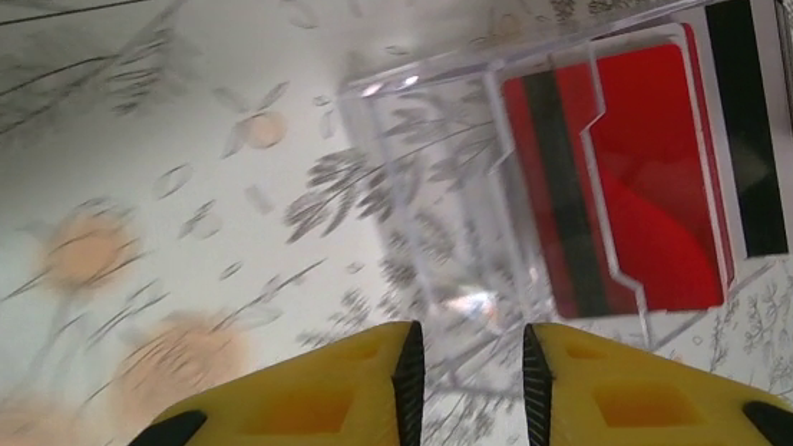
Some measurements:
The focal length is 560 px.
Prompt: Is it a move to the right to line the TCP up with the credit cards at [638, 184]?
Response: Yes.

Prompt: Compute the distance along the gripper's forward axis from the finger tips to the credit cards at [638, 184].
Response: 3.1 in in the pointing direction.

